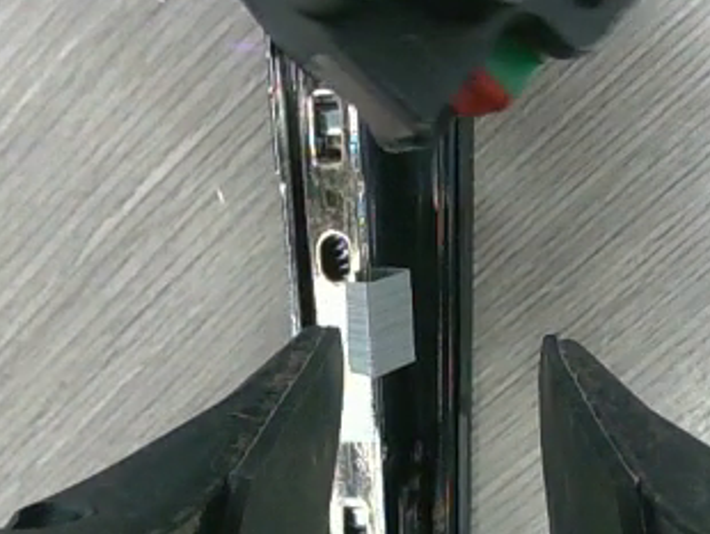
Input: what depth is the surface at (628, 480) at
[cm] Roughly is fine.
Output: 8
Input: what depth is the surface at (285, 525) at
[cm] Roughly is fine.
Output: 10
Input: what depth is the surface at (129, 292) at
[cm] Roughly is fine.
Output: 22
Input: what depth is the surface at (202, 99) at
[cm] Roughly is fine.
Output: 21
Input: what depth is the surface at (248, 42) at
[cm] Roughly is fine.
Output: 20
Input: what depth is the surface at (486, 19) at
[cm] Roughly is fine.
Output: 6
